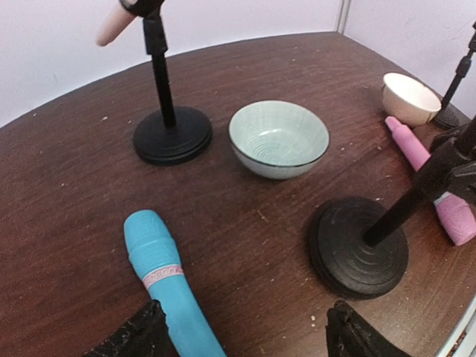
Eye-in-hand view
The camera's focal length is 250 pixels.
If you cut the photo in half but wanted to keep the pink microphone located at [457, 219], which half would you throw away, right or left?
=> Left.
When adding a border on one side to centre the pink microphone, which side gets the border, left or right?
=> Right.
